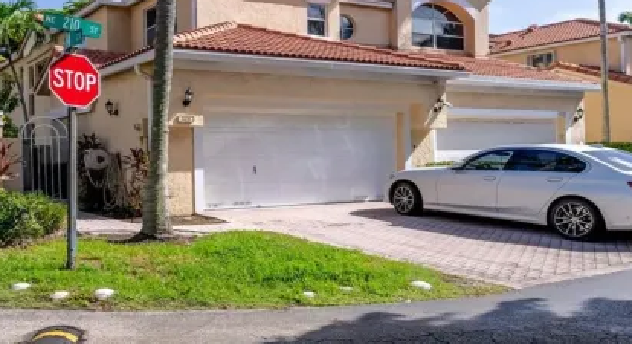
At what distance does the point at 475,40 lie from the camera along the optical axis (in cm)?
2160

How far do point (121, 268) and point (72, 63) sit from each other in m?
2.37

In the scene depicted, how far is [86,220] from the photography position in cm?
1232

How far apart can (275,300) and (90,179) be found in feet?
29.2

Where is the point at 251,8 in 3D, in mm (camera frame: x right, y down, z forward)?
(-1604, -4020, 16421)

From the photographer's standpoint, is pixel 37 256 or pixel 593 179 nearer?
pixel 37 256

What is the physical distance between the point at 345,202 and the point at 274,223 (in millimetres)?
3520

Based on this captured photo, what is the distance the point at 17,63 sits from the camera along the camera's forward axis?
2407cm

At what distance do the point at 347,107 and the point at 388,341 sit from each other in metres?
9.59

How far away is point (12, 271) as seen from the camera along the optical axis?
24.7 feet

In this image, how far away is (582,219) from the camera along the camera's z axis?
1044 centimetres

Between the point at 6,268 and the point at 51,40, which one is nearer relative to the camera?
the point at 6,268

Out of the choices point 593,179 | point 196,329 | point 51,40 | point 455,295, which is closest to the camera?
point 196,329

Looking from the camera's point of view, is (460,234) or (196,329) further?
(460,234)

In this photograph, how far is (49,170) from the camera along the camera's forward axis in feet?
54.7

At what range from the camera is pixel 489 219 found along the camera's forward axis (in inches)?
483

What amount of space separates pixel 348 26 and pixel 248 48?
24.0 ft

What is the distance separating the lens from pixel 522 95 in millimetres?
19073

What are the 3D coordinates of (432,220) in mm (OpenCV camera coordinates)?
(2019, 814, 12358)

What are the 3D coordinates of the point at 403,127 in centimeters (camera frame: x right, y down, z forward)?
(194, -103, 1554)

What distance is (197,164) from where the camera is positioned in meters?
12.7

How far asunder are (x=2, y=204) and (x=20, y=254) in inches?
45.3

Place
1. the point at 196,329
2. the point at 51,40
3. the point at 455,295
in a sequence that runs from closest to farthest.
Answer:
the point at 196,329 → the point at 455,295 → the point at 51,40
